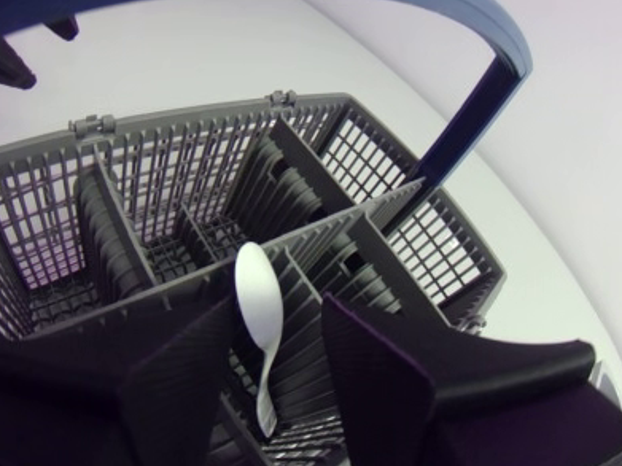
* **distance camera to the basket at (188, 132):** 6.6 inches.
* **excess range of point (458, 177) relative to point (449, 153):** 11.9 inches.
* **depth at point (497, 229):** 17.8 inches.
